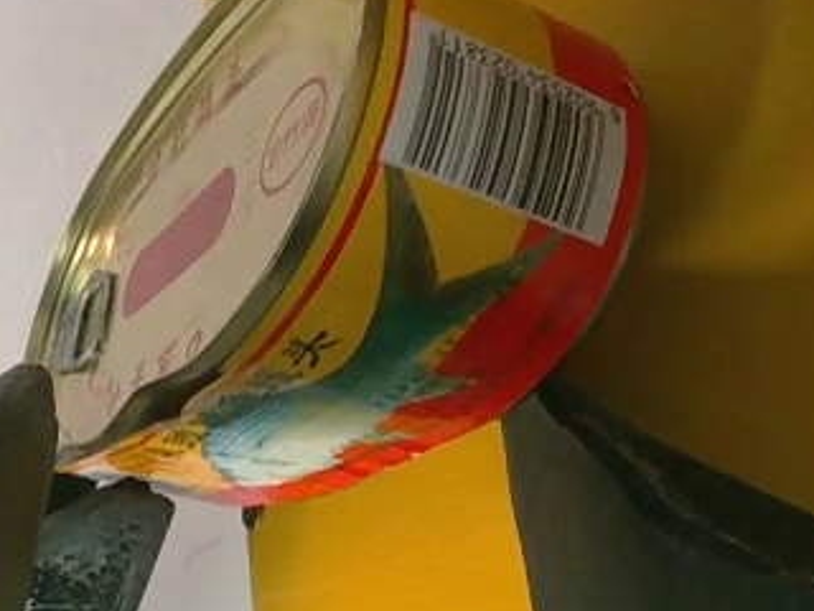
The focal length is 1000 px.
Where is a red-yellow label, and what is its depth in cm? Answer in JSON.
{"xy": [461, 268], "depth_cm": 11.0}
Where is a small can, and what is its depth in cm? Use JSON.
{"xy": [352, 225], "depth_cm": 10.5}
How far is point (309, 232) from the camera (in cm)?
10.6
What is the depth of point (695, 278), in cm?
13.1
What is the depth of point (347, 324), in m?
0.110
